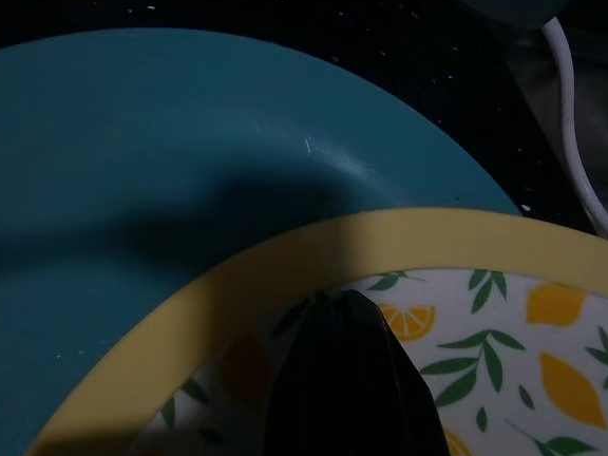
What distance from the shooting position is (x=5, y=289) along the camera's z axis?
0.10 meters

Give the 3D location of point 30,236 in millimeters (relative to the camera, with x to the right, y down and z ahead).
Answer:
(-59, 2, 93)

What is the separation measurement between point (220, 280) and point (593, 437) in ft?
0.31

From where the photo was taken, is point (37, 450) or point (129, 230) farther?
point (129, 230)

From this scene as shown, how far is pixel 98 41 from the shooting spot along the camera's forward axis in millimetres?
105

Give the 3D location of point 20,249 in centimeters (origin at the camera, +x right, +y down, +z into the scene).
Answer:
(-6.0, 0.5, 9.3)

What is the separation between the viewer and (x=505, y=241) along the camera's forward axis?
0.11 m

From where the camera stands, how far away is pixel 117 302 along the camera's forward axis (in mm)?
94

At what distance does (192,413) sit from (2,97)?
0.08 m

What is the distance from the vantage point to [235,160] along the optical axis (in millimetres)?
112

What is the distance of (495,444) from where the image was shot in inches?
3.78

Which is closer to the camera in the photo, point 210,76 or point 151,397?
point 151,397

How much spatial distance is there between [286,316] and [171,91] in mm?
63

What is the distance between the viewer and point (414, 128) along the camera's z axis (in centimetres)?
12.6

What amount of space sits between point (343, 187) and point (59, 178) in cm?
6.9

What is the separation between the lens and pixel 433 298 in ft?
0.33

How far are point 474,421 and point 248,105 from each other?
0.313ft

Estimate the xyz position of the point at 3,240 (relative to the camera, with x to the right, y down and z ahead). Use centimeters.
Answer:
(-6.4, 0.3, 9.3)

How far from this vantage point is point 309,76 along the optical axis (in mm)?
122

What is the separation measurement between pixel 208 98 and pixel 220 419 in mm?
77
